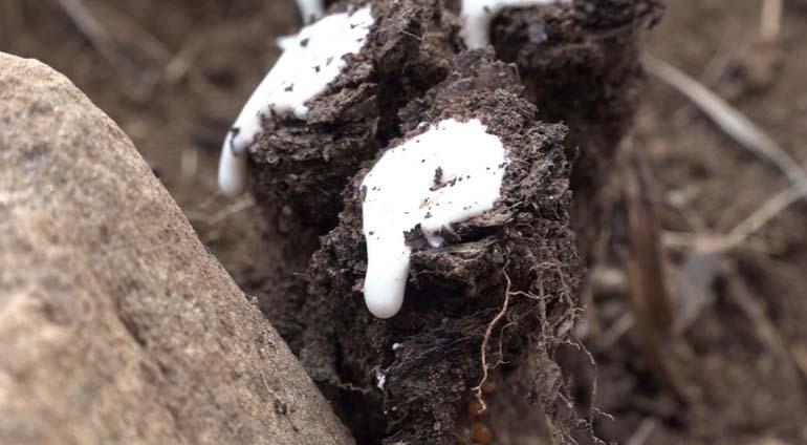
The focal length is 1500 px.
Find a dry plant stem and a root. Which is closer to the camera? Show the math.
Dry plant stem: at (647, 270), depth ≈ 23.3 cm
Root: at (510, 323), depth ≈ 16.7 cm
Compare the depths: 16.7 < 23.3
Closer: root
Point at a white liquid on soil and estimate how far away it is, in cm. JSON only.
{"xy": [424, 198], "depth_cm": 16.4}
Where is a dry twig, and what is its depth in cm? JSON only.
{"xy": [725, 117], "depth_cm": 27.7}
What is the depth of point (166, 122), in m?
0.293
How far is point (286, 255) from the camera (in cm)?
19.2
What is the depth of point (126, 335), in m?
0.146
